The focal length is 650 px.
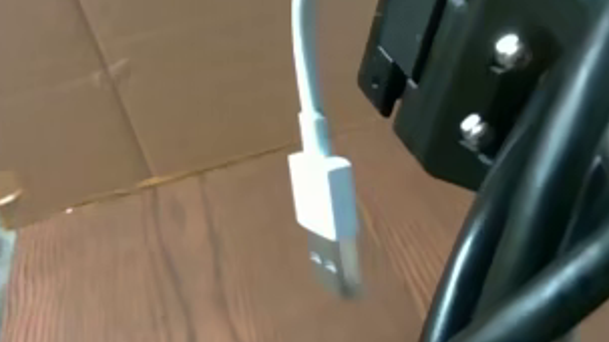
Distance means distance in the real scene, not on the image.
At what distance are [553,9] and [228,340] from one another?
0.641 m

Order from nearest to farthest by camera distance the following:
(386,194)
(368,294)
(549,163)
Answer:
(549,163) → (368,294) → (386,194)

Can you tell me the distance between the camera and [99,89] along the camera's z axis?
954mm

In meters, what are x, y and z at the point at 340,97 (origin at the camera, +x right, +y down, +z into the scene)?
(0.061, -0.113, 1.036)

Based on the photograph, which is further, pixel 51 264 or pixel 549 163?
pixel 51 264

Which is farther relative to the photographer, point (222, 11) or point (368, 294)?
point (222, 11)

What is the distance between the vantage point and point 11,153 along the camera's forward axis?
97.4 centimetres

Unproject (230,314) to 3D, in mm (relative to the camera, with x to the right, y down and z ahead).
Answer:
(-81, 163, 748)

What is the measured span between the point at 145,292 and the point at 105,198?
257mm

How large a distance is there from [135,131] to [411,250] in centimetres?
45.1

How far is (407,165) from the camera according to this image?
0.935 m

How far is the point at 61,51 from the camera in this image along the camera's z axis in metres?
0.919

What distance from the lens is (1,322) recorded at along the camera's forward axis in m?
0.830

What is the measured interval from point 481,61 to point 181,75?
855 mm

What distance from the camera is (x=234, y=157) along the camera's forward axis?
1.046 m

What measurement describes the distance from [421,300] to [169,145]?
483 mm

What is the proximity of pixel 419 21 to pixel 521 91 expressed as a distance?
0.033 meters

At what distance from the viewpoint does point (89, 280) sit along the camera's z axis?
0.863 meters

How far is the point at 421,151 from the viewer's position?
0.161 metres

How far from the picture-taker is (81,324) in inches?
31.21

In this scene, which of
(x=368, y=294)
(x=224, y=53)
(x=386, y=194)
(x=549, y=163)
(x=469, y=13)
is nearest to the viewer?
(x=549, y=163)

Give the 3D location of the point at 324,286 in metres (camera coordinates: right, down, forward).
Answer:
(0.025, 0.134, 0.756)

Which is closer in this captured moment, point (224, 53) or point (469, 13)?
point (469, 13)
